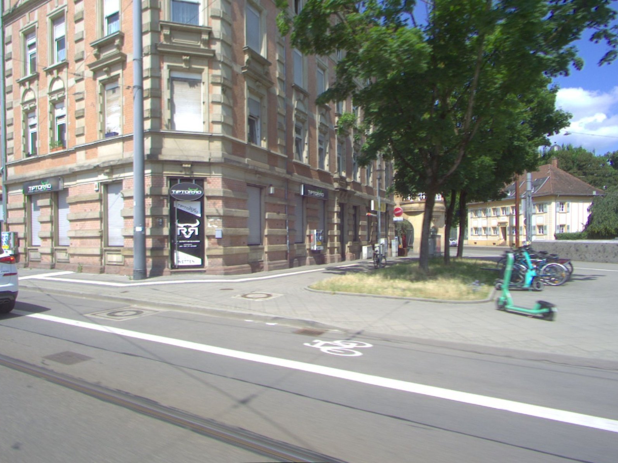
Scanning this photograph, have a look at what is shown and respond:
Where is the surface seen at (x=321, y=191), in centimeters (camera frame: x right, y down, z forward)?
(64, -204, 2063)

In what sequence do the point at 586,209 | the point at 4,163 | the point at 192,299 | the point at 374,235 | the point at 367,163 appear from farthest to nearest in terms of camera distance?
the point at 586,209, the point at 374,235, the point at 4,163, the point at 367,163, the point at 192,299

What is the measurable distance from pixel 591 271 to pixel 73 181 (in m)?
23.5

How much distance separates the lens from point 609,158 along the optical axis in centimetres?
8309

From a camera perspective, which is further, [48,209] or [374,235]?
[374,235]

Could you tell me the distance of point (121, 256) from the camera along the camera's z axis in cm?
1377

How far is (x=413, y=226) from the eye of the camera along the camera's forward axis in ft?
141

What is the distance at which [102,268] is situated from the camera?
46.2ft

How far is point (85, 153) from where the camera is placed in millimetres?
14690

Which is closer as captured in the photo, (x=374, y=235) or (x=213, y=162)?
(x=213, y=162)

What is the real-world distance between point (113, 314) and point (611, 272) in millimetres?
20455

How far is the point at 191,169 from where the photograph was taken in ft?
43.4

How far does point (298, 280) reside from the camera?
13.0 meters

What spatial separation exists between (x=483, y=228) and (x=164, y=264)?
6832cm

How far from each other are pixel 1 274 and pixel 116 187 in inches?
311

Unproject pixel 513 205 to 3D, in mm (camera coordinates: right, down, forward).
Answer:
(33135, -4067, 63891)

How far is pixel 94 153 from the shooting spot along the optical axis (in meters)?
14.3

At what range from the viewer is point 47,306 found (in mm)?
8482

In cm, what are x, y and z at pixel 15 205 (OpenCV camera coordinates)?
(-1411, -119, 1742)

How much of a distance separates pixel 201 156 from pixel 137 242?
11.9 ft

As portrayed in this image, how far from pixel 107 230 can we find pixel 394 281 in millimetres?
10845

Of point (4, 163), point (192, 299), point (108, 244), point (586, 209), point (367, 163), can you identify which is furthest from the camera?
point (586, 209)

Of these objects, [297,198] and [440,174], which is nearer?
[440,174]
